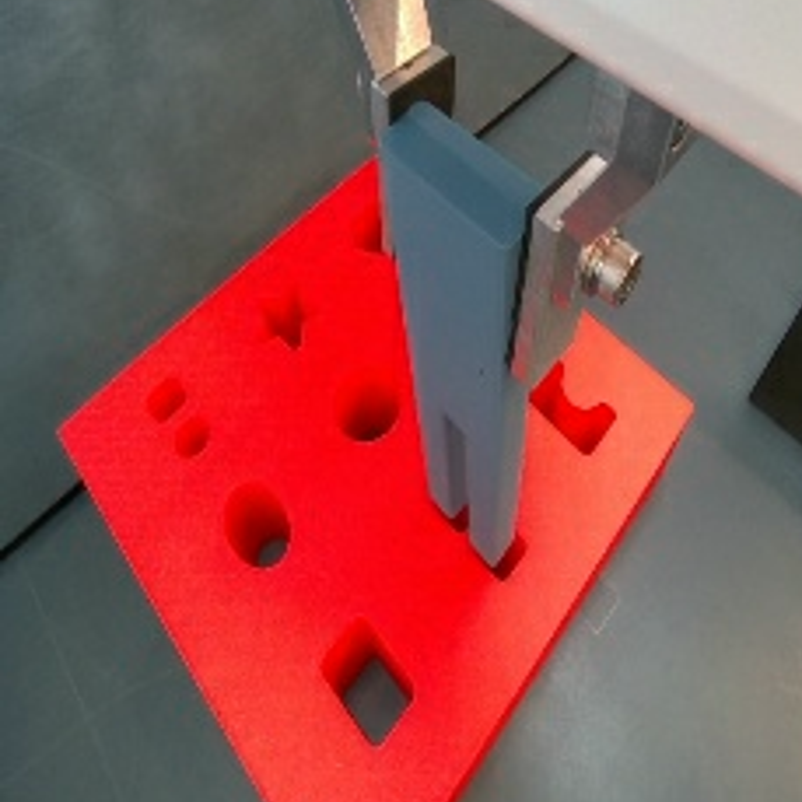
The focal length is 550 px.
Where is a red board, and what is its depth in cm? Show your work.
Pixel: (197, 471)
Edges: (134, 363), (546, 654)
Apparent size = √((546 - 134)² + (654 - 363)²) = 504 px
Real size ≈ 23.4 cm
Distance from the camera = focal length × real size / apparent size = 550 × 23.4 / 504 = 25.5 cm
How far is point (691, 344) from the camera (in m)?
0.35
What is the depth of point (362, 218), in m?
0.34
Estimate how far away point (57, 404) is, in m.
0.30
